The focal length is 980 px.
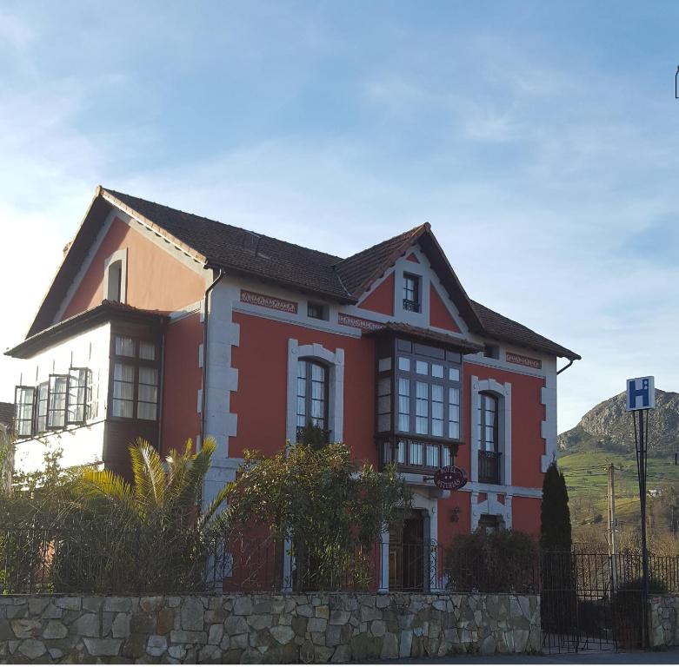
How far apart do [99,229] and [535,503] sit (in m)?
13.6

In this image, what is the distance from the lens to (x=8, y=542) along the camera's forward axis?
43.9ft

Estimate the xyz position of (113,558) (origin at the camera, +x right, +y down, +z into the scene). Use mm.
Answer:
(-3183, 3177, 13742)

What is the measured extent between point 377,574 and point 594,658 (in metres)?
4.62

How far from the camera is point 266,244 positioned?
24.5 metres

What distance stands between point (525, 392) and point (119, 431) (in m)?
11.7

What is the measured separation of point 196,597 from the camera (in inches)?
542

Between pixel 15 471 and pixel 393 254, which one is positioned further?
pixel 393 254

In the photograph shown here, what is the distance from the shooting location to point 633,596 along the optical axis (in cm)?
1984

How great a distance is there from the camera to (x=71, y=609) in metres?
12.9

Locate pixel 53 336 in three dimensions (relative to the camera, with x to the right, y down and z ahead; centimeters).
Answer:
(-680, 7, 2322)

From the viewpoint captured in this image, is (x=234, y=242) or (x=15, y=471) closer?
(x=15, y=471)

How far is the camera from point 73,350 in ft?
73.4

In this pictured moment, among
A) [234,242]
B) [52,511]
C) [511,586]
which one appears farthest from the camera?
[234,242]

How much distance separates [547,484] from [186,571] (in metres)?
12.7

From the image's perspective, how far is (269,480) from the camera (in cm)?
1614

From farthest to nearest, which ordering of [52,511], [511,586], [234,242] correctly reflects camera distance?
[234,242]
[511,586]
[52,511]

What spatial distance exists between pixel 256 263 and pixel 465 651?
9206 mm

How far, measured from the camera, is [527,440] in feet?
87.8

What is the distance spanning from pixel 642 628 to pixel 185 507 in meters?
9.56

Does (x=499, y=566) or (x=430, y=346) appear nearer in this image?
(x=499, y=566)

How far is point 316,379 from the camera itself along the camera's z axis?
22203 millimetres

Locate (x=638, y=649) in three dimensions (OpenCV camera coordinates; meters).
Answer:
(5.97, 6.31, 19.48)
